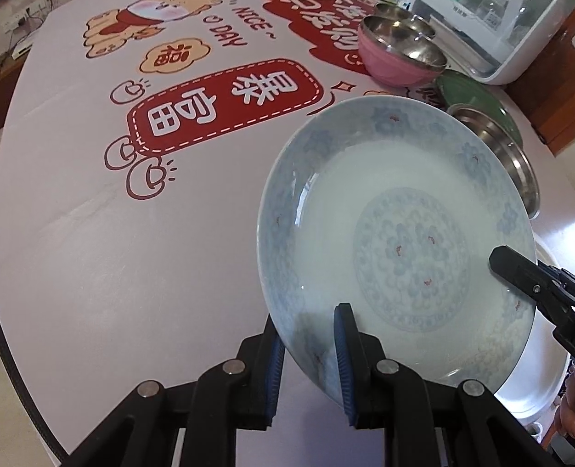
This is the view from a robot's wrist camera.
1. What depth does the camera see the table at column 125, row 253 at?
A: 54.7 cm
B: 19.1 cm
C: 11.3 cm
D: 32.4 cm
B
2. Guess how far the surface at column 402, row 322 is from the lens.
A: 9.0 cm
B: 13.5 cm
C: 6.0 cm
B
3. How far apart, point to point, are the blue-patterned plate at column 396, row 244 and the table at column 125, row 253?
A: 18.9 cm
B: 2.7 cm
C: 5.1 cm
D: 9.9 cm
A
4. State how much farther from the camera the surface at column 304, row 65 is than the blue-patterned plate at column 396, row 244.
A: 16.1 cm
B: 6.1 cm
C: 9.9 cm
A
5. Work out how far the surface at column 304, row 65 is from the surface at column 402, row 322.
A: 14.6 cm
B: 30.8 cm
B
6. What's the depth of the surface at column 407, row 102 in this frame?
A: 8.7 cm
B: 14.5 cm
B
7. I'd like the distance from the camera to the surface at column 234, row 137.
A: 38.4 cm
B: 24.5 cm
B
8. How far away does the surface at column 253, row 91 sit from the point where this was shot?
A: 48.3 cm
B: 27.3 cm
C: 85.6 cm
B
